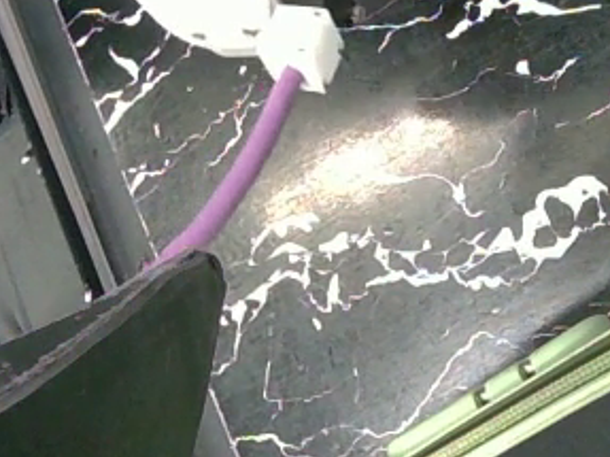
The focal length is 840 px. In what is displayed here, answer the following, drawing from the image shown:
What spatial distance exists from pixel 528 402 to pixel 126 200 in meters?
0.269

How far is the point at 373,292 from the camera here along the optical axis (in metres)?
0.361

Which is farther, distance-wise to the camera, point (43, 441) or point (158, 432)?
point (158, 432)

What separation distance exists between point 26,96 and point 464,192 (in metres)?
0.246

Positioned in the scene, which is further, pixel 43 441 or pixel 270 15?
pixel 270 15

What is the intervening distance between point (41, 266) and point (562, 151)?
0.269 metres

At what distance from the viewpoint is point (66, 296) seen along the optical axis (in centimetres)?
44.0

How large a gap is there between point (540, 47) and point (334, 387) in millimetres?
170

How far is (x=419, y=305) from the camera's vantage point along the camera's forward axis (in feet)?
1.149

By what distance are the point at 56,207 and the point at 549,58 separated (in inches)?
10.17

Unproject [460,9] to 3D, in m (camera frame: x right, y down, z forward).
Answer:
(0.065, -0.092, 0.340)

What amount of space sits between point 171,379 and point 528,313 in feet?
0.734

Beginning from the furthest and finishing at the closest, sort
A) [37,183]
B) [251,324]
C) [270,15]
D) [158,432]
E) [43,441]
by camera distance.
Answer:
1. [37,183]
2. [251,324]
3. [270,15]
4. [158,432]
5. [43,441]

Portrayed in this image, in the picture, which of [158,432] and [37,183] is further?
[37,183]

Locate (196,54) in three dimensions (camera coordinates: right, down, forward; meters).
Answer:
(-0.050, -0.083, 0.405)

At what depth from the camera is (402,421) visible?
0.354 meters

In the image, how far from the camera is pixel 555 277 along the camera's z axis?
0.321 metres

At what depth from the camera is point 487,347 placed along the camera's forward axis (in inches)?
13.22

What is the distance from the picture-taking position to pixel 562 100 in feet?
1.047

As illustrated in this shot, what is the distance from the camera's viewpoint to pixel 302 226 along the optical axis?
14.86 inches

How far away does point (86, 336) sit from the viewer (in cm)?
11.0

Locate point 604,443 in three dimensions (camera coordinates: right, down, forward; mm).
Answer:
(104, 76, 283)

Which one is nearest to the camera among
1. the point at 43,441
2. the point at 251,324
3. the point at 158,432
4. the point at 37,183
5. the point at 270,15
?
the point at 43,441
